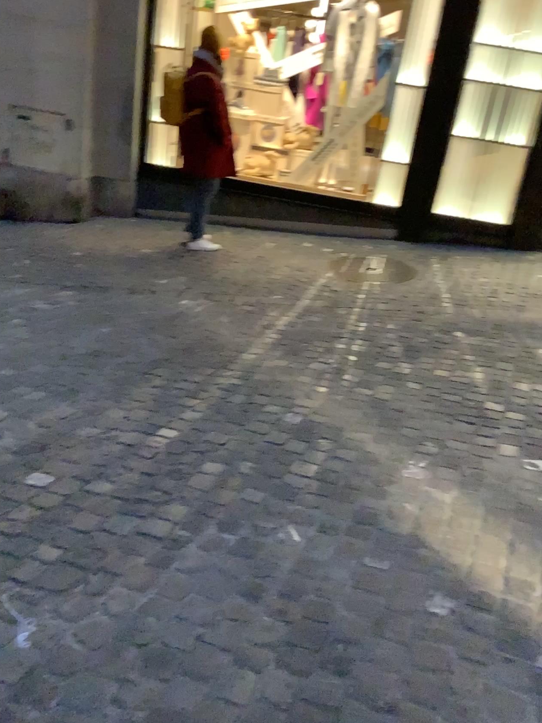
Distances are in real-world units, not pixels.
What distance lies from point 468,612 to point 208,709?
777 millimetres

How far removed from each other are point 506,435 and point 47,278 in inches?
136

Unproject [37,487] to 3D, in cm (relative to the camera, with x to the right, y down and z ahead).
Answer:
(-81, 44, 239)

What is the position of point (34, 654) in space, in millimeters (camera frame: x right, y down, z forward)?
(-580, 719, 1686)

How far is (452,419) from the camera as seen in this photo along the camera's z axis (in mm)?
3076

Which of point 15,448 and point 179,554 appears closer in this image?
point 179,554

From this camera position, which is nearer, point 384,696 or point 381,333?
point 384,696

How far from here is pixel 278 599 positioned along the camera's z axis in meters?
1.91

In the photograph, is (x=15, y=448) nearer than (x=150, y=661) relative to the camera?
No

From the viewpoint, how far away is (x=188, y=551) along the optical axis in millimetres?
2097

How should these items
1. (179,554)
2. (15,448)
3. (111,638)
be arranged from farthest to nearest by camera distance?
(15,448)
(179,554)
(111,638)

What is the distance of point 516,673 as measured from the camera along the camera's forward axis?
1700 millimetres

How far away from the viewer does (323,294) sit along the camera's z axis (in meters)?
4.97

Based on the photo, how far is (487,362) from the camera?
12.5ft

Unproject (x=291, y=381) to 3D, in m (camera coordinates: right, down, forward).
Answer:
(0.10, 0.10, 3.41)

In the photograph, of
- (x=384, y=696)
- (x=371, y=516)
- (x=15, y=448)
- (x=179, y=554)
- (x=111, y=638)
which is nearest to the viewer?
(x=384, y=696)

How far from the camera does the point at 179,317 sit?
427 centimetres

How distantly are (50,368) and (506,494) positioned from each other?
2.21 meters

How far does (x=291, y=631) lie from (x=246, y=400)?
150cm

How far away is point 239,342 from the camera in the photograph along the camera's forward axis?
12.8 ft

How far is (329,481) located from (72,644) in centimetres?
112

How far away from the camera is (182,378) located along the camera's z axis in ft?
11.1

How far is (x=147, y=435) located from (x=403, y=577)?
1.25 metres
